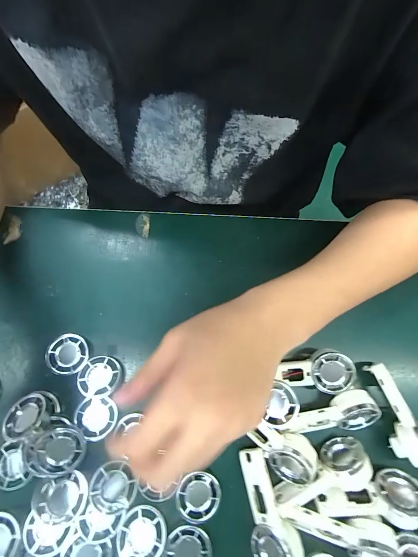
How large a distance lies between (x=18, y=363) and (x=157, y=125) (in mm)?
273

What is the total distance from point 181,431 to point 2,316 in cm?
24.4

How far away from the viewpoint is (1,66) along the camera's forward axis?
0.229 metres

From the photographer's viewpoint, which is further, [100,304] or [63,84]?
[100,304]

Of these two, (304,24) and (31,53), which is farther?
(31,53)

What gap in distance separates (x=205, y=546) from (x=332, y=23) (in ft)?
1.305

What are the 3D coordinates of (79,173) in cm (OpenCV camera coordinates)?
(-56.9, -45.9, 119.4)

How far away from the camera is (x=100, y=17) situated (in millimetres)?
185

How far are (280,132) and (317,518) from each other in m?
0.343

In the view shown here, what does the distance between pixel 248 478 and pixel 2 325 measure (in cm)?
28.6

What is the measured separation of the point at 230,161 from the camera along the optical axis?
0.300 metres

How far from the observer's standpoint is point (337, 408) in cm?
25.3

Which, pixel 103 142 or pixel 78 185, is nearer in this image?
pixel 103 142

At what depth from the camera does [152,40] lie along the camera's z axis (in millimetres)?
193

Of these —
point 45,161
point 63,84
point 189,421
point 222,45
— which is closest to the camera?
point 189,421

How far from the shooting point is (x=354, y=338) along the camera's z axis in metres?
0.309

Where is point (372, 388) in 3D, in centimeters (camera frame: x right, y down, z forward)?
(17.7, 11.9, 29.4)

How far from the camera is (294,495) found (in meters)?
0.235

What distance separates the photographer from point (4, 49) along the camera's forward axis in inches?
8.34

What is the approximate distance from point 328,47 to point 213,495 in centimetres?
36.0

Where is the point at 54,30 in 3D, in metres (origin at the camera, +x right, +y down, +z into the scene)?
(-0.108, -0.174, 0.191)

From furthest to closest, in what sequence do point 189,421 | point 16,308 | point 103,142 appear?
point 16,308 → point 103,142 → point 189,421

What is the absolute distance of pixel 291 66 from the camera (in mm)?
195
